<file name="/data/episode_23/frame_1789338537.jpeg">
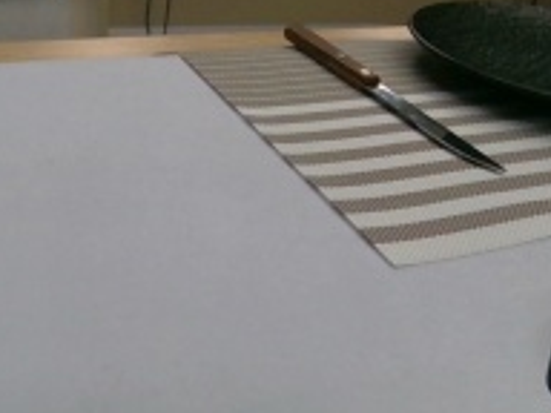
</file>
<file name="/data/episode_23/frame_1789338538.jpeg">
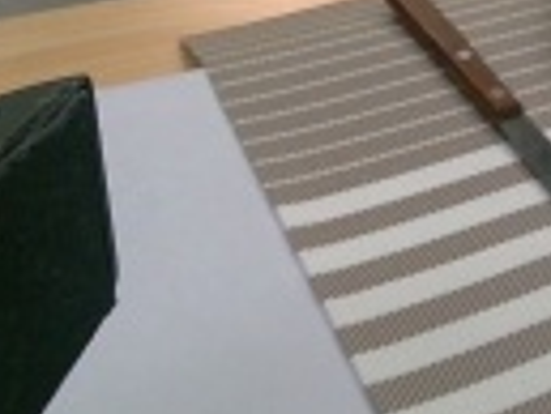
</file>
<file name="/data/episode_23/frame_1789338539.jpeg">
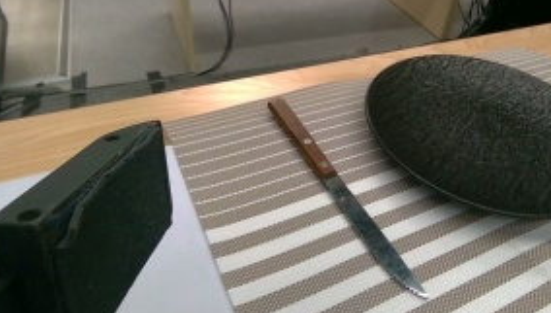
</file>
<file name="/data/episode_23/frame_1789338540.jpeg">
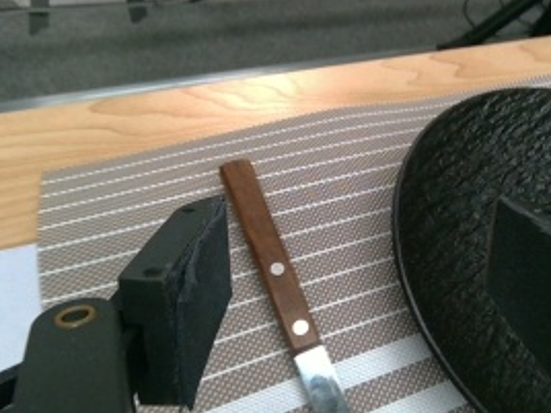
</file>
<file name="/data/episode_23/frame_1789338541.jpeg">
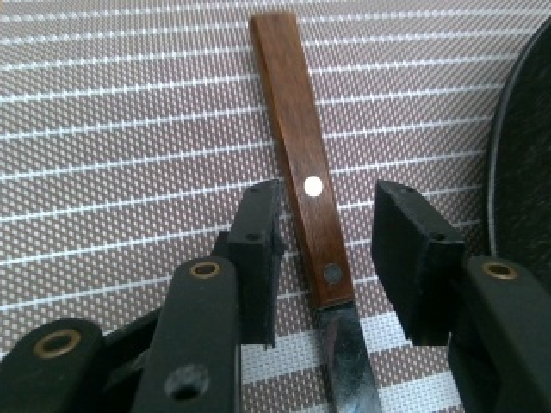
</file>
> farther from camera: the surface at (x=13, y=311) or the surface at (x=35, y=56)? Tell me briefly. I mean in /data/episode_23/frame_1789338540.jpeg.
The surface at (x=35, y=56), it's more distant.
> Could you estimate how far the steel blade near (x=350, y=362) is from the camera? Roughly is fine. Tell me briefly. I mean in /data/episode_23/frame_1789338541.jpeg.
Somewhere near 0.11 metres.
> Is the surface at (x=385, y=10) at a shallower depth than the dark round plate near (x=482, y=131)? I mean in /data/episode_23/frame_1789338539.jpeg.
no
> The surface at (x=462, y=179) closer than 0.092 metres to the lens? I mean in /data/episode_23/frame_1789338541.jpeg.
no
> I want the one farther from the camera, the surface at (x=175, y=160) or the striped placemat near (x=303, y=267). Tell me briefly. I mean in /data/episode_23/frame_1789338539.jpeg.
My answer is the surface at (x=175, y=160).
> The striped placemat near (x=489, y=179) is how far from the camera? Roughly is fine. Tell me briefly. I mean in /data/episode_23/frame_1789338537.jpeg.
About 0.33 metres from the camera.
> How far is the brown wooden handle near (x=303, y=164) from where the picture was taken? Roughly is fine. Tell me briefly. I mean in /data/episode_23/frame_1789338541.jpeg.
I'd estimate 0.12 metres.
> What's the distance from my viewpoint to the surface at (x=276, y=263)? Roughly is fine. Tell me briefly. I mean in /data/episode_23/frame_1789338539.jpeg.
I'd estimate 0.27 metres.
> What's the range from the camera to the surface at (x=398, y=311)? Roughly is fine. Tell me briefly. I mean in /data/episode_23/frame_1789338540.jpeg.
Maybe 0.20 metres.
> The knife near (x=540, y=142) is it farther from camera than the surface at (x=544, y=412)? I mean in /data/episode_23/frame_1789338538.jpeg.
yes
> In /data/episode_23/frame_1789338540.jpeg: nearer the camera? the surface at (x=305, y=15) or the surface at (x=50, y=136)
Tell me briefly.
The surface at (x=50, y=136) is the nearer one.
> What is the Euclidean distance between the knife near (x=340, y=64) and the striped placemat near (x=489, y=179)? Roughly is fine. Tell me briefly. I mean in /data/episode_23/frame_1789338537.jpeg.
Somewhere around 0.14 metres.
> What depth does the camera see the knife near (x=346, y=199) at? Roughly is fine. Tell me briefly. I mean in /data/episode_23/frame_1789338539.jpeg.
Its depth is about 0.30 metres.
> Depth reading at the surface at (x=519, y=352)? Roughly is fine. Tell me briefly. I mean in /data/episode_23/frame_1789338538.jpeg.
0.28 metres from the camera.
